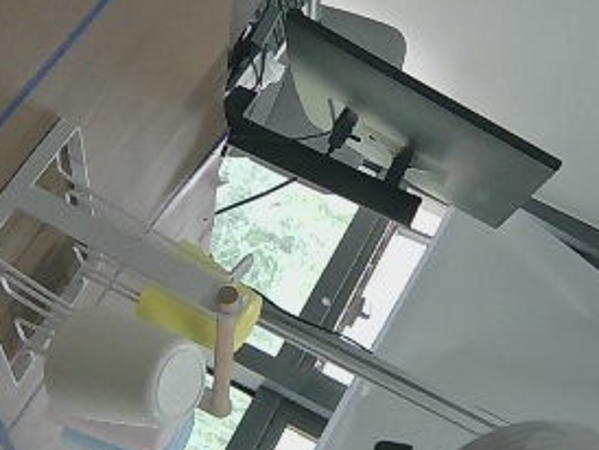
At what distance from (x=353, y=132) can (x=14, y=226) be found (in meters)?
0.697

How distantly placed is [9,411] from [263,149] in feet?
1.600

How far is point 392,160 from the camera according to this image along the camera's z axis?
4.319ft

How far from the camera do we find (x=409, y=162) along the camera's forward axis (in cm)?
126.4

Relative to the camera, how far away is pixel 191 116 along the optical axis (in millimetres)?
1002

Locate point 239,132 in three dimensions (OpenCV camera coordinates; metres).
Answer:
(-0.075, -0.117, 1.273)

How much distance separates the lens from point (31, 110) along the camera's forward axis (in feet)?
2.162

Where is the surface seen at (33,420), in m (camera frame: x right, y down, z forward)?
(-0.254, 0.187, 0.996)

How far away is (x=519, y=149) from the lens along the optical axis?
0.994m

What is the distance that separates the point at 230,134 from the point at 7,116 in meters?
0.648

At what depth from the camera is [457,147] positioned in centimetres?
110.0

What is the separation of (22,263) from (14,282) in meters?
0.058

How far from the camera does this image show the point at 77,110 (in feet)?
2.400

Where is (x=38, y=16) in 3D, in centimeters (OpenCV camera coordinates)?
(-15.5, -12.5, 60.6)

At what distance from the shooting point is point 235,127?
1276 millimetres

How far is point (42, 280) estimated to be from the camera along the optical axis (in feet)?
2.703

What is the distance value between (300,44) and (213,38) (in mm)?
152
